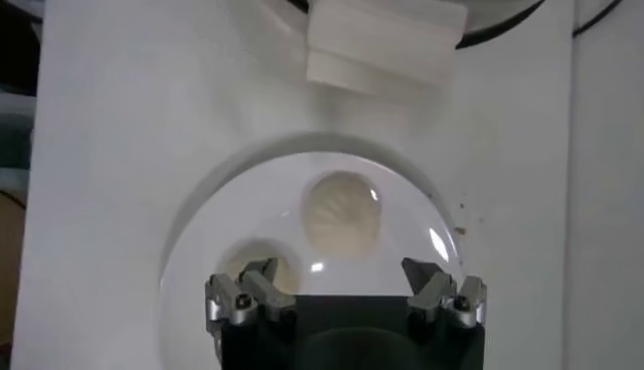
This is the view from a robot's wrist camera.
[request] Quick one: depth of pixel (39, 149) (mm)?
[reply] 302 millimeters
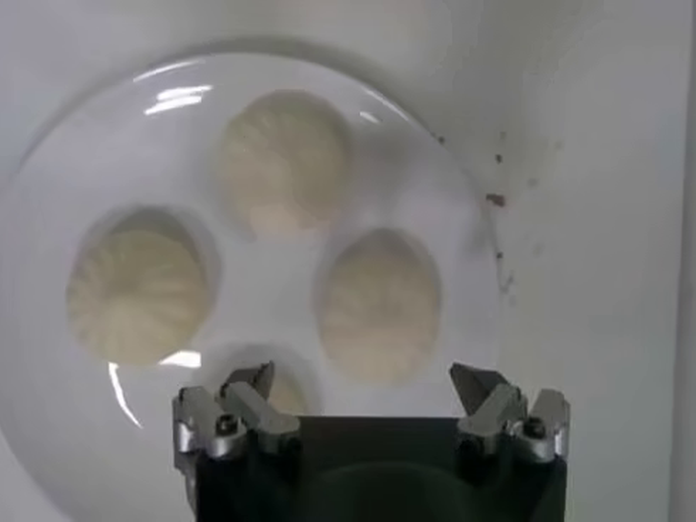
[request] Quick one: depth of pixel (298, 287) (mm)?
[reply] 308 millimeters
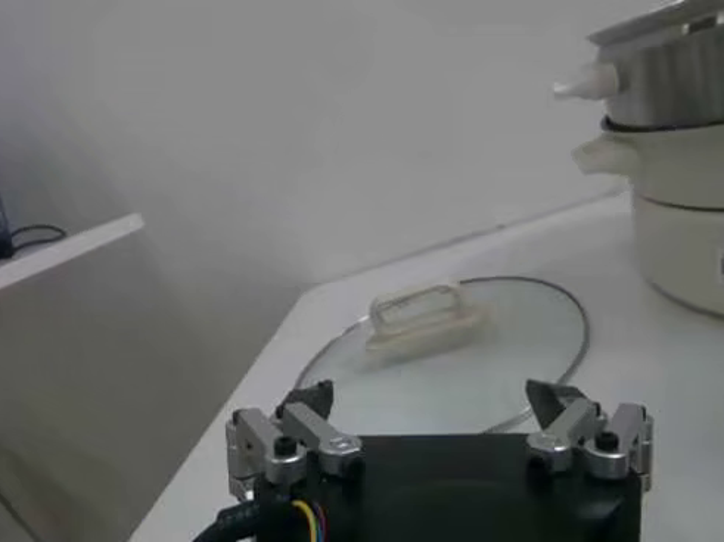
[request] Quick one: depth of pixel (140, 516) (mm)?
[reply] 1123 millimeters
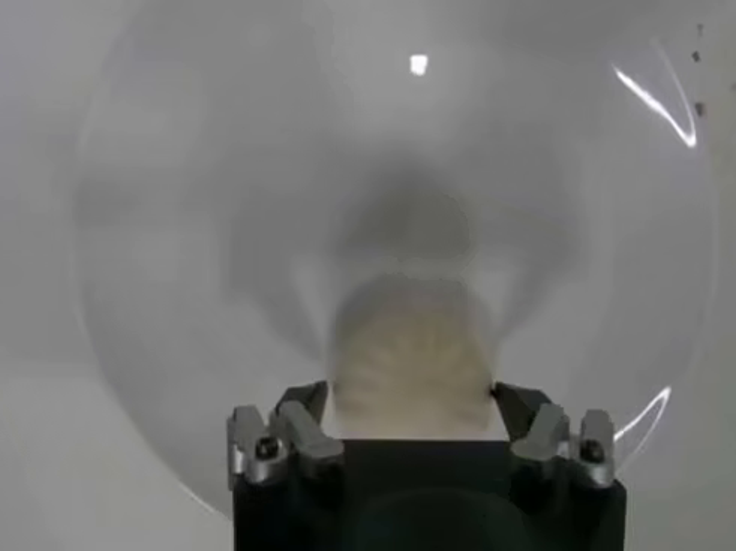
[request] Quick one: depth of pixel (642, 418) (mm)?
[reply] 272 millimeters
